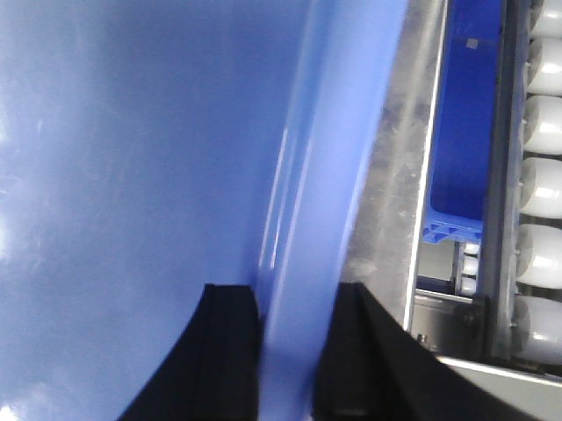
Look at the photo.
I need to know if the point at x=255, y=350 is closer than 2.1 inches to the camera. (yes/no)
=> no
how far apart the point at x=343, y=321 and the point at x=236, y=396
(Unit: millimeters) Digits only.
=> 31
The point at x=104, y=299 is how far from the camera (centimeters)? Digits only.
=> 18.7
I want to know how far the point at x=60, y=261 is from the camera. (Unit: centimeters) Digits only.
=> 18.7
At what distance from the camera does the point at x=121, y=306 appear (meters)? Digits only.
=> 0.187
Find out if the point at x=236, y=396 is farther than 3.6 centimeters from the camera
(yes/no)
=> yes
